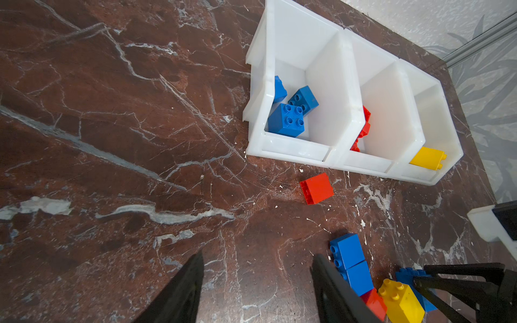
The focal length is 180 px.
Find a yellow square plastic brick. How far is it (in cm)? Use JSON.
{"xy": [406, 311], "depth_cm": 22.9}
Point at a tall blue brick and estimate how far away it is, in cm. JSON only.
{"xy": [404, 275], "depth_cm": 26.3}
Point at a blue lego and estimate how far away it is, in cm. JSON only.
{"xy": [286, 118], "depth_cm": 22.2}
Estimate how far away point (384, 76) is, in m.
0.31
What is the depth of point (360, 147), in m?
0.32
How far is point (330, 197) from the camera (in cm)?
27.1
